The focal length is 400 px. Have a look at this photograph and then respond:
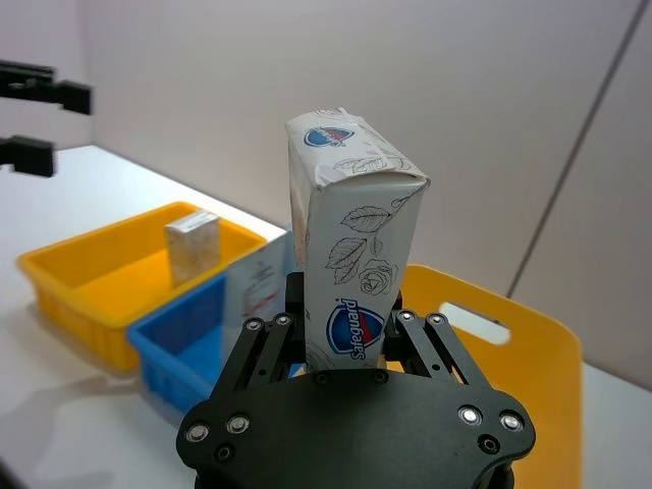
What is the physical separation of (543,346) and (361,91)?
0.390 meters

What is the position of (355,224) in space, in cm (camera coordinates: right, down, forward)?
(0.7, -0.5, 11.0)

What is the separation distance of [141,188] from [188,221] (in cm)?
37.5

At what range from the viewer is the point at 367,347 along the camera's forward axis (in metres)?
0.133

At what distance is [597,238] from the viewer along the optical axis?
48.2 centimetres

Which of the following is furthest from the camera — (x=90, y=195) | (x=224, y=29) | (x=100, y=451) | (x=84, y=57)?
(x=84, y=57)

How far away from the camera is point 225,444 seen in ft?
0.343

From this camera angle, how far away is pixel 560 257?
0.516m

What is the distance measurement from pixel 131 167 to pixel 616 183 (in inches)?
34.28

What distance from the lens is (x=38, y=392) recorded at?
0.390m

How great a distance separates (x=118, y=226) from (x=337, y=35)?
39.2 cm

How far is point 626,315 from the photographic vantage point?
500 millimetres

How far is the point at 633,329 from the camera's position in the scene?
50.1cm

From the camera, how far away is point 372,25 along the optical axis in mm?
513

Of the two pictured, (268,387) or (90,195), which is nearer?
(268,387)

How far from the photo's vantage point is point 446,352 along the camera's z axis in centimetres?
14.3

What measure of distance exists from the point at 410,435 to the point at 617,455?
1.525ft

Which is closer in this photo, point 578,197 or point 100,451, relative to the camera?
point 100,451

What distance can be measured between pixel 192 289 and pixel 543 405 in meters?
0.364

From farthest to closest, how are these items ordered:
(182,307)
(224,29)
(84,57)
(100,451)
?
(84,57)
(224,29)
(182,307)
(100,451)

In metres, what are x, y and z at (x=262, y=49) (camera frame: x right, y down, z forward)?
(-0.100, -0.297, 0.610)

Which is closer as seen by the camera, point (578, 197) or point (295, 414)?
point (295, 414)

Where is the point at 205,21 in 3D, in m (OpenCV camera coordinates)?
(-0.200, -0.362, 0.649)
